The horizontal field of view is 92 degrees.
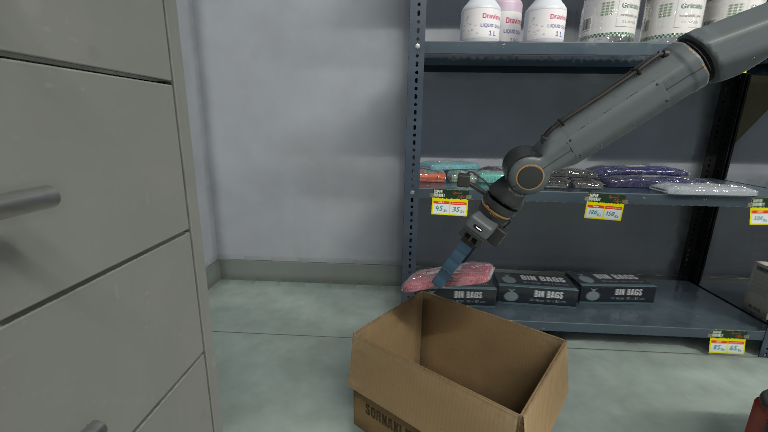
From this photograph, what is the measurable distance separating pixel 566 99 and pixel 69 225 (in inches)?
60.08

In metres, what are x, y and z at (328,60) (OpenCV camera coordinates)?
(-0.212, -0.593, 1.408)

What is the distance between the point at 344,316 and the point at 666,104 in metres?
1.11

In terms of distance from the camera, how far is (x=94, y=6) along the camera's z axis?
25.8cm

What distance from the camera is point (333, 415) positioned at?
35.30 inches

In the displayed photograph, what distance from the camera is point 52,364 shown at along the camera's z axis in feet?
0.77

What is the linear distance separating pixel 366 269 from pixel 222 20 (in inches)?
44.31

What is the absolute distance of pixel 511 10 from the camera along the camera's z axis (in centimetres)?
114.9

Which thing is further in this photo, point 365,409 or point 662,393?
point 662,393

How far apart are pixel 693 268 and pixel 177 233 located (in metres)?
1.82

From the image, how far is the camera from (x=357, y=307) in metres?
1.42

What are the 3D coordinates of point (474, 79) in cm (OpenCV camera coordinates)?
(34.2, -51.6, 139.6)

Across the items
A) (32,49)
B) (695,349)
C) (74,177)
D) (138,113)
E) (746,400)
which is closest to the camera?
(32,49)

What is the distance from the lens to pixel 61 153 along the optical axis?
0.775 ft

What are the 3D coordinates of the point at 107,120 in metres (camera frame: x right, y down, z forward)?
(-0.203, -0.070, 0.272)

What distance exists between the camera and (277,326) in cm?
128.0

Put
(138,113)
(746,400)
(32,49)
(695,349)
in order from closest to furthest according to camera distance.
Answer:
(32,49) < (138,113) < (746,400) < (695,349)

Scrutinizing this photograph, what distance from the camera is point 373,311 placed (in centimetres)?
139.2

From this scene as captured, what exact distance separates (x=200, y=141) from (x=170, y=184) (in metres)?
1.27

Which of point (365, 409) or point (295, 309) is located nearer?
point (365, 409)

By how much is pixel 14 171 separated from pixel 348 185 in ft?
4.33

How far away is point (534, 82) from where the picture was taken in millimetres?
1387
